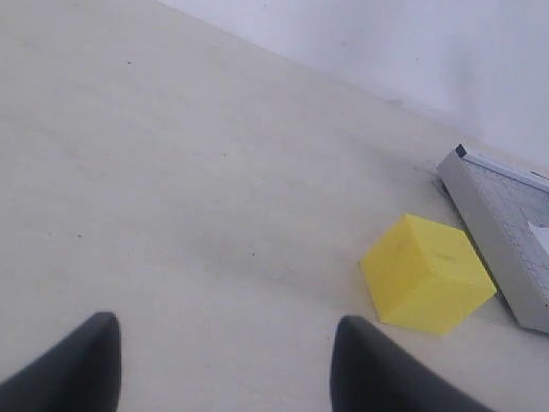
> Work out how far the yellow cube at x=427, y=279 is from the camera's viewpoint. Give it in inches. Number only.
13.9
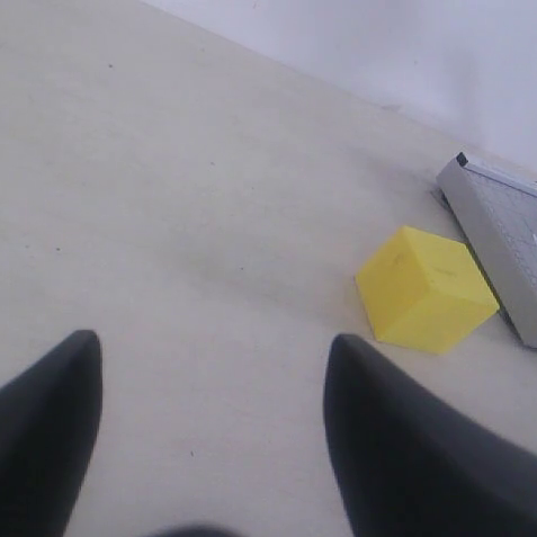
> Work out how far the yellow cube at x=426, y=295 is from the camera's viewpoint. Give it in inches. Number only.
13.9
